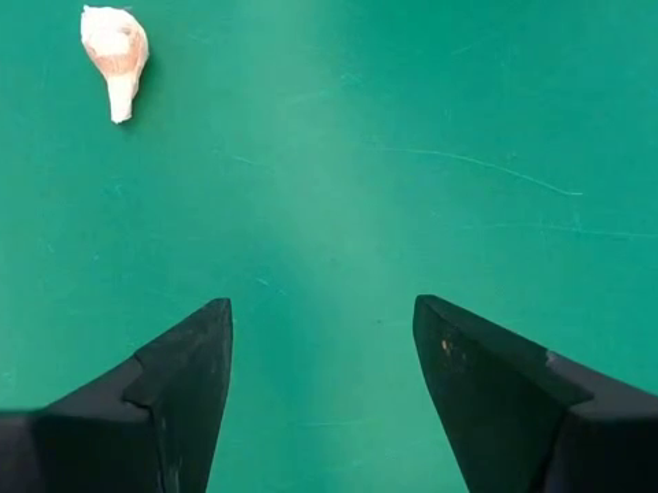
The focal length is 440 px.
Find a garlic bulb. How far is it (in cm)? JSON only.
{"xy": [113, 33], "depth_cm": 26.8}
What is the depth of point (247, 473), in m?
0.282
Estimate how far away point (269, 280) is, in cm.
29.3
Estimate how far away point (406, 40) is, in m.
0.309
